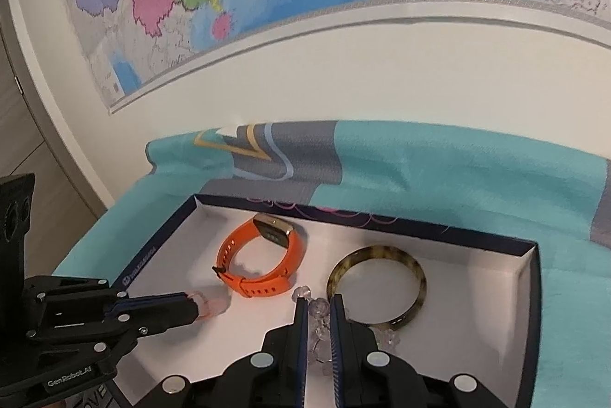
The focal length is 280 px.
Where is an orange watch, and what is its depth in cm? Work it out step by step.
Pixel: (275, 230)
Endpoints: (243, 295), (276, 217)
Size in the image = √((276 − 243)² + (295 − 217)²) = 85 px
True size ≈ 6.2 cm
Depth = focal length × true size / size in the image = 280 × 6.2 / 85 = 20.4 cm
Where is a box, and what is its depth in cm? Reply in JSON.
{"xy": [477, 324], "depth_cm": 13.6}
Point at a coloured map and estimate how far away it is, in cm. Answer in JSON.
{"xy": [152, 19], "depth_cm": 26.0}
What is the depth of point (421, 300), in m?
0.150
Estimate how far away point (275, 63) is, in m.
0.251
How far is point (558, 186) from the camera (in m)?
0.163
